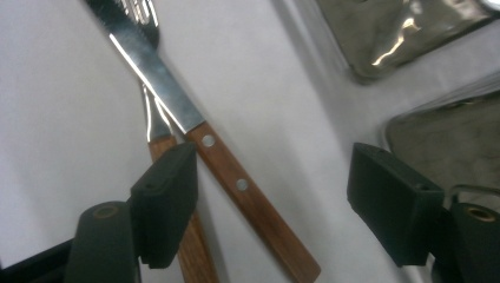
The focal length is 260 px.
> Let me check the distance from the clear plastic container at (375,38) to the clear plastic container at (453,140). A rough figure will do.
5 centimetres.
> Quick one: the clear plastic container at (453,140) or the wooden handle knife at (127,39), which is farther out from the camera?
The wooden handle knife.
